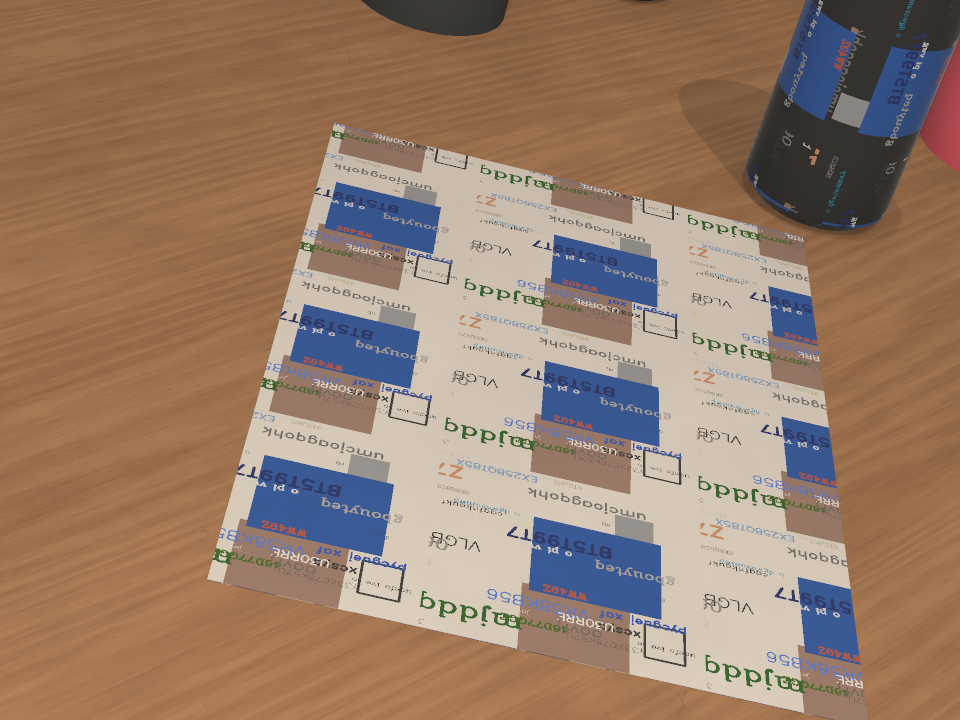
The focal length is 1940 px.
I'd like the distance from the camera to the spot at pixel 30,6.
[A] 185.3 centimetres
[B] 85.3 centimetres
[B]
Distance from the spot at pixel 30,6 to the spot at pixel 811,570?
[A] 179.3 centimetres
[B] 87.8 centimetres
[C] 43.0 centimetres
[C]
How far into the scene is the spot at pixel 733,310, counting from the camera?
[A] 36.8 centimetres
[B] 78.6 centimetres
[B]
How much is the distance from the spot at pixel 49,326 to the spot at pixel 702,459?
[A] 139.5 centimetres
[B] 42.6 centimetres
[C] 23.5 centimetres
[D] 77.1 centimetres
[C]
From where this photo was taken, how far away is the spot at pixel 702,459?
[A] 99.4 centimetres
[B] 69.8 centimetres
[B]
